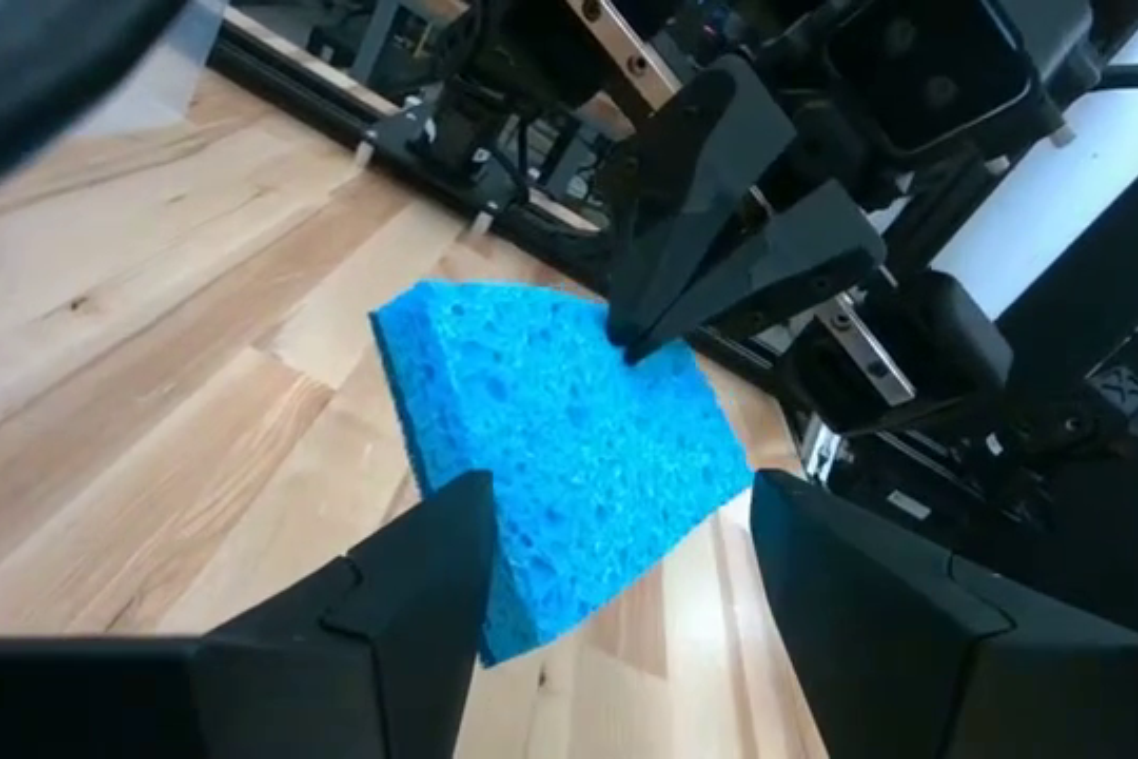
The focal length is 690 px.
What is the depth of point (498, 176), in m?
0.584
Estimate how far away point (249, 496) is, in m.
0.239
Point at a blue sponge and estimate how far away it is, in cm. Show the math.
Pixel: (599, 439)
Endpoints: (514, 285), (624, 586)
Apparent size = √((624 − 514)² + (586 − 285)²) = 320 px
True size ≈ 6.3 cm
Distance = focal length × true size / apparent size = 690 × 6.3 / 320 = 13.6 cm
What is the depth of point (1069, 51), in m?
0.174
